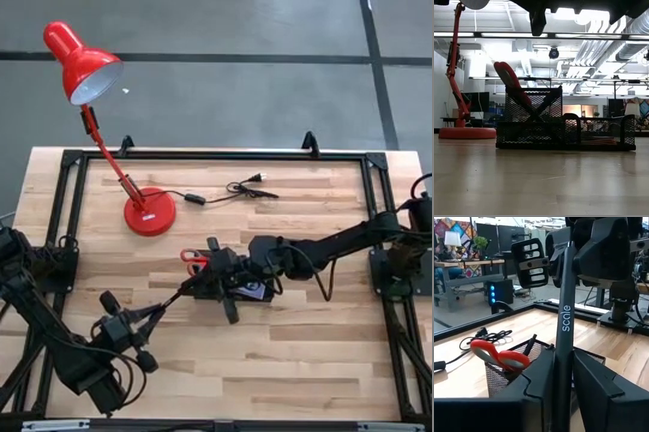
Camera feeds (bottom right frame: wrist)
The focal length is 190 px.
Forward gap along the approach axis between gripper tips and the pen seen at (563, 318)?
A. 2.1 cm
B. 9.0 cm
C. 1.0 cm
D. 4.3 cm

C

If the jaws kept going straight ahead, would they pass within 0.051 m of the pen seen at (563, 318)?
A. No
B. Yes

B

